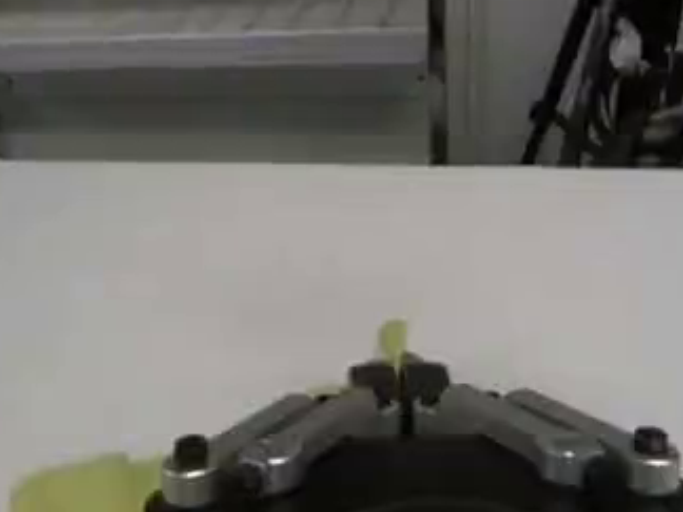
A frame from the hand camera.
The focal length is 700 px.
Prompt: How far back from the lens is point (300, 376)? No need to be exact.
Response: 0.25 metres

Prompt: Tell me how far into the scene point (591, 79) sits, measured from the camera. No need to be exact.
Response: 0.83 metres

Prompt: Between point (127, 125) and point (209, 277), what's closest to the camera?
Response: Point (209, 277)

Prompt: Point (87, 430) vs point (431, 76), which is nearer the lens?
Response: Point (87, 430)

